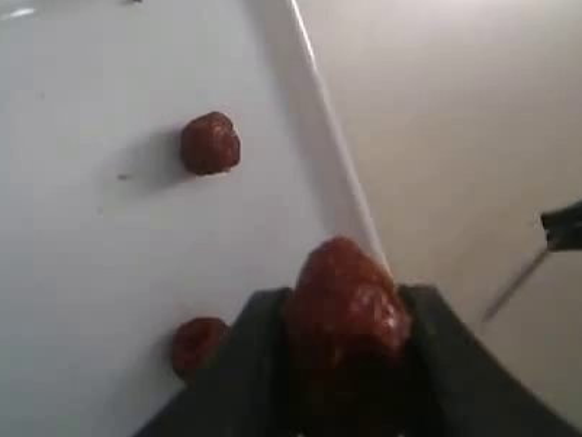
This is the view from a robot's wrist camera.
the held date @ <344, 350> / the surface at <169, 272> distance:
7.5in.
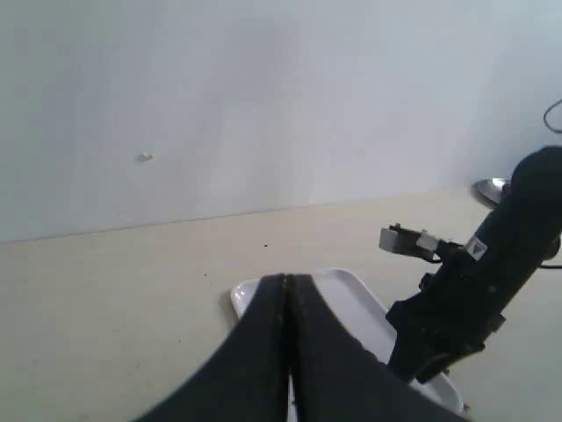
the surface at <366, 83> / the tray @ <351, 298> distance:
14.8in.
